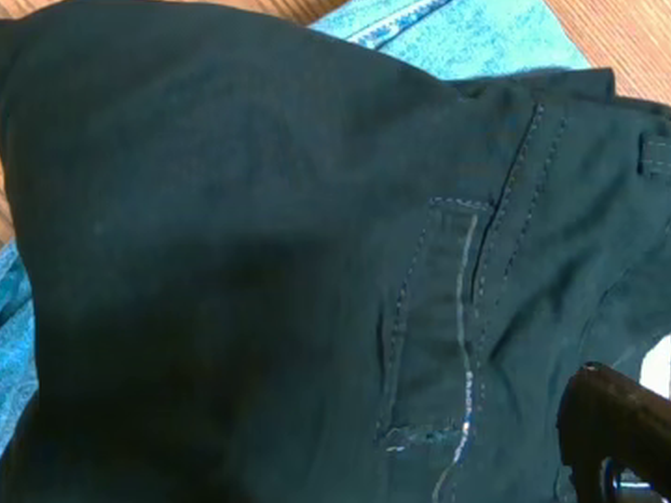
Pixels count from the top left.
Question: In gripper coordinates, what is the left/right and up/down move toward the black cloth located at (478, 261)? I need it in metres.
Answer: right 0.059 / down 0.030

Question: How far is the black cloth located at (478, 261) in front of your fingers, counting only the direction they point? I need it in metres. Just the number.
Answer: 0.078

